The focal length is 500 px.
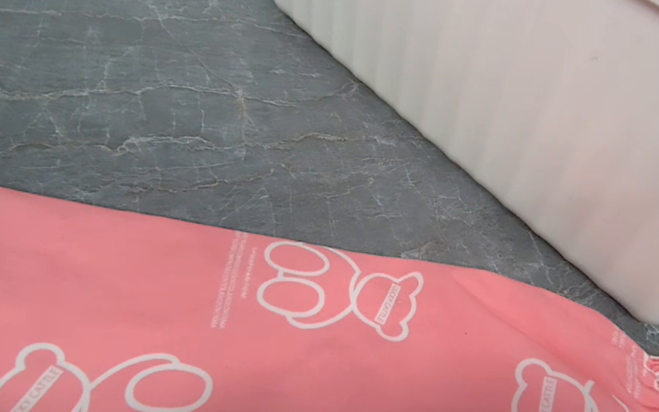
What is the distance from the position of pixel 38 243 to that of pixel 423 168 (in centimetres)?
17.8

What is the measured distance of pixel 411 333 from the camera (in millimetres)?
201

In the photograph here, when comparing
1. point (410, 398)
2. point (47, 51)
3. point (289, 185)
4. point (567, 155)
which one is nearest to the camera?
point (410, 398)

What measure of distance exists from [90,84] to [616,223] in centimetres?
27.6

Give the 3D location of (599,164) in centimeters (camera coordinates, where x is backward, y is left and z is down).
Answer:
(-20.5, -12.0, -1.7)

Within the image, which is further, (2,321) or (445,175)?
(445,175)

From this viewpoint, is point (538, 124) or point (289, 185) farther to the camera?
point (289, 185)

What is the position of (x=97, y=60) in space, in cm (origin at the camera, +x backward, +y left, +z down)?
(-31.2, 12.3, -7.4)

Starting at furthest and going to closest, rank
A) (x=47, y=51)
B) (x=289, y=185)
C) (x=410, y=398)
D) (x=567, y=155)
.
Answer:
(x=47, y=51)
(x=289, y=185)
(x=567, y=155)
(x=410, y=398)

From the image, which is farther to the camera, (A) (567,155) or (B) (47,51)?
(B) (47,51)

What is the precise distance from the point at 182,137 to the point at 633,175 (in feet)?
0.716

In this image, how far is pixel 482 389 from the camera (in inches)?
7.30

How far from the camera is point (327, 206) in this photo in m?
0.255

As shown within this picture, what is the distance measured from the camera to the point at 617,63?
18.0 centimetres

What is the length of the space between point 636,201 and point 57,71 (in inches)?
11.69

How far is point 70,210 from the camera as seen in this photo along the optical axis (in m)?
0.229

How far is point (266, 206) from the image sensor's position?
252mm

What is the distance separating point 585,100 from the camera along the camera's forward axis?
0.198m

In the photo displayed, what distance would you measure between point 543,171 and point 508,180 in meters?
0.025

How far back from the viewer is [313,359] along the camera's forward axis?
0.195 meters

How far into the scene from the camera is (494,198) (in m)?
0.271

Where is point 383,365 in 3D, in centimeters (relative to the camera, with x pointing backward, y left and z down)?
(-19.4, -2.2, 5.8)

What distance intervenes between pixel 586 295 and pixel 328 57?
21.8 centimetres
